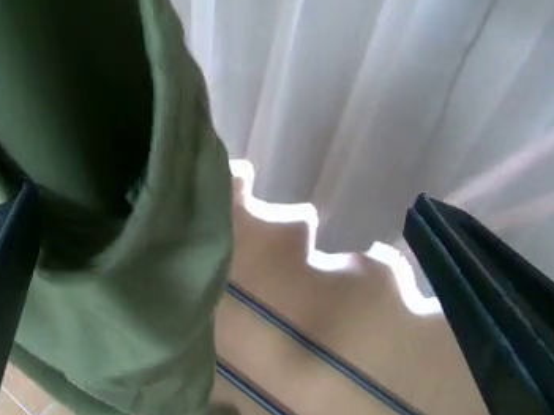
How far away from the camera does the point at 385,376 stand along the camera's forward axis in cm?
106.8

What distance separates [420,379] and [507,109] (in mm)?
573

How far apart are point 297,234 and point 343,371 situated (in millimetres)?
323

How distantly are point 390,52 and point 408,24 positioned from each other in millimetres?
53

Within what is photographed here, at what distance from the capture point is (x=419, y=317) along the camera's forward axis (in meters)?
1.140

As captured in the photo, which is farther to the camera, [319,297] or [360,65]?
[319,297]

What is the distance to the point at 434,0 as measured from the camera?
26.78 inches

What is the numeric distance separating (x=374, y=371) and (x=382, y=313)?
12.7 centimetres

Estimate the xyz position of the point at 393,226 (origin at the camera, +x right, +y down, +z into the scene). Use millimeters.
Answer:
(230, 40, 1088)

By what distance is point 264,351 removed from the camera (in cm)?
106.8

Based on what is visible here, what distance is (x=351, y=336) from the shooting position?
110.1 cm

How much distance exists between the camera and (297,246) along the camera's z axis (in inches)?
47.08

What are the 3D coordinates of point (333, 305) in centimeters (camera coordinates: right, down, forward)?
(11.9, 21.2, 113.2)

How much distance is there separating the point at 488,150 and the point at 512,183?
0.072 metres

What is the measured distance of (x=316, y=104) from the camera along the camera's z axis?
3.028ft

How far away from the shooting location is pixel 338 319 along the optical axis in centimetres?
111.7

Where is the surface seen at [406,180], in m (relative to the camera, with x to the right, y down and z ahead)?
(0.223, -0.046, 0.961)

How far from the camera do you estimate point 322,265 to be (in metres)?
1.177

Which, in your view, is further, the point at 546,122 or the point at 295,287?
the point at 295,287

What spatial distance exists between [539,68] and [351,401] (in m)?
0.674

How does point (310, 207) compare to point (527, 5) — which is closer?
point (527, 5)
